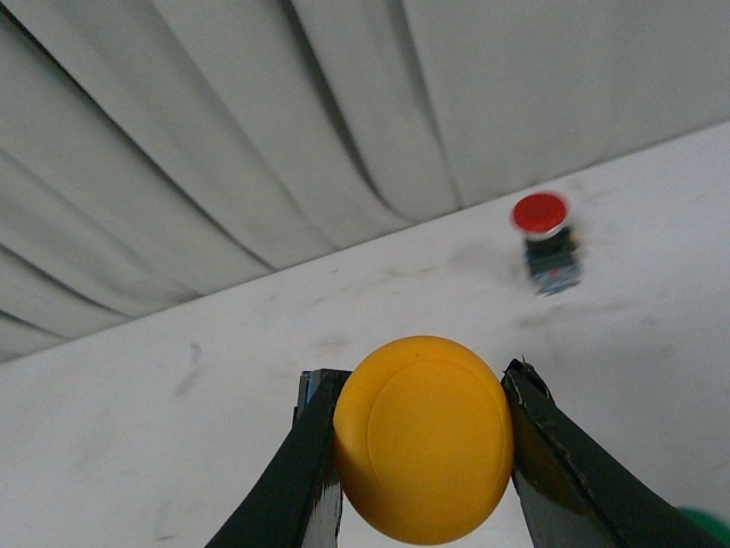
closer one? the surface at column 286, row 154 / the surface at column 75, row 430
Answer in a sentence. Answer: Between the surface at column 286, row 154 and the surface at column 75, row 430, the lens is nearest to the surface at column 286, row 154.
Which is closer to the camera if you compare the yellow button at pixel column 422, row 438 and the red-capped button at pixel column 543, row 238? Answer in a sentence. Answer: Out of the yellow button at pixel column 422, row 438 and the red-capped button at pixel column 543, row 238, closest to the camera is the yellow button.
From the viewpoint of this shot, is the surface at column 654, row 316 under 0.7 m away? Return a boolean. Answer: true
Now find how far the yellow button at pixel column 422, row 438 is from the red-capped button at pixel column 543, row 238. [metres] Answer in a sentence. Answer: The red-capped button at pixel column 543, row 238 and the yellow button at pixel column 422, row 438 are 0.269 m apart.
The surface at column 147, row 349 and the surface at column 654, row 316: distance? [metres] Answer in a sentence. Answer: Between the surface at column 147, row 349 and the surface at column 654, row 316, the distance is 0.529 m.
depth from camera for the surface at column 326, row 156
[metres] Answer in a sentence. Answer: From the lens, the surface at column 326, row 156 is about 0.389 m away.
